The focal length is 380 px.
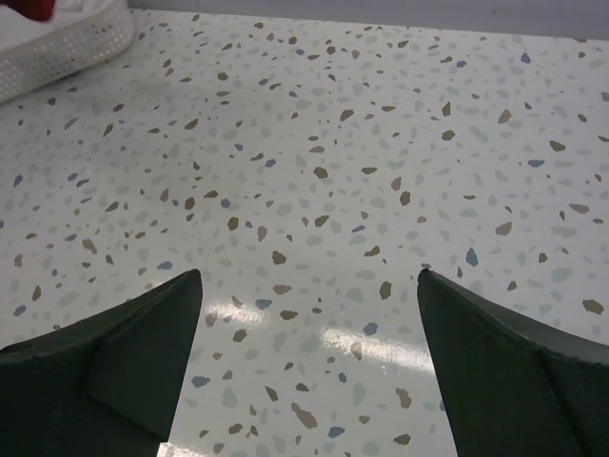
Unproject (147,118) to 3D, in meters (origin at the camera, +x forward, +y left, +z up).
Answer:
(0.572, 0.254, 0.178)

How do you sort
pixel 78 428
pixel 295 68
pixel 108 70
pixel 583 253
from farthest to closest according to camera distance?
pixel 108 70, pixel 295 68, pixel 583 253, pixel 78 428

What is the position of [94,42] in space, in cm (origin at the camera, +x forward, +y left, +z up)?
(60.1, 35.4, 31.2)

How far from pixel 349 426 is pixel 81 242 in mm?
401

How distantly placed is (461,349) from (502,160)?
16.63 inches

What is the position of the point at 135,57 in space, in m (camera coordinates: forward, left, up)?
(0.642, 0.306, 0.306)

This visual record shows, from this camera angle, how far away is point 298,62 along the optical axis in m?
0.585

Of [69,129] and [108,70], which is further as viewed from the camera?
[108,70]

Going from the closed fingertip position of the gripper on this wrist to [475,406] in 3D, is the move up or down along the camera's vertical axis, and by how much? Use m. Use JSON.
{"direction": "down", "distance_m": 0.027}

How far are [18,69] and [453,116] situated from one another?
2.182 feet

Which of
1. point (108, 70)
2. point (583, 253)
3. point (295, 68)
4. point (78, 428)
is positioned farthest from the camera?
point (108, 70)

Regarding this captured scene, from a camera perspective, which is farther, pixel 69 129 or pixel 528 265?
pixel 69 129

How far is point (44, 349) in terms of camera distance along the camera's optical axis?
7.1cm

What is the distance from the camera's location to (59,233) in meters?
0.496

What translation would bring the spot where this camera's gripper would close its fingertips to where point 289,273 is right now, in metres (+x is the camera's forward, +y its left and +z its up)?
(0.282, 0.024, -0.027)

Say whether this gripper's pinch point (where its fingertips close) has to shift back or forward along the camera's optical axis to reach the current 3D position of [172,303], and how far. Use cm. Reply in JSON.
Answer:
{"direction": "back", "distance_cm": 3.2}

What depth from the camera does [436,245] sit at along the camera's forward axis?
424 mm

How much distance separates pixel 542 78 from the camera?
0.509 meters

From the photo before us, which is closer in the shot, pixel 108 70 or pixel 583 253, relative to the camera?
pixel 583 253

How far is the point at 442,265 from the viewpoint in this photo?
0.413 m

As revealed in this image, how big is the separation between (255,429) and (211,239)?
0.221 m

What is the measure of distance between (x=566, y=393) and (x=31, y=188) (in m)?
0.662

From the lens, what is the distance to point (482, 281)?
0.400m

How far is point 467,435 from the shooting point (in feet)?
0.336

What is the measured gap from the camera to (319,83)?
559 mm

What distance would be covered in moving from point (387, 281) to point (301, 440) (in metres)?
0.182

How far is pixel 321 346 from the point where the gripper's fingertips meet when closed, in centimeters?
26.1
